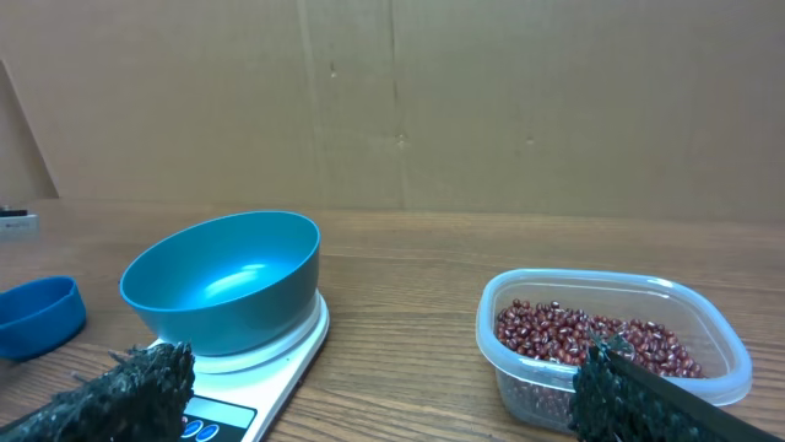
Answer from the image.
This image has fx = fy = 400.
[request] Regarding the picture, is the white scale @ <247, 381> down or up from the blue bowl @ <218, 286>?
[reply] down
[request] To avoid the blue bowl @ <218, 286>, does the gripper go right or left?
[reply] right
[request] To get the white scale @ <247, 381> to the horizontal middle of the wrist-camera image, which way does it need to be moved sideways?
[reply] right
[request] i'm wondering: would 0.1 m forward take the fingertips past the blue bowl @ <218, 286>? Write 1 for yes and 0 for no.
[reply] 0
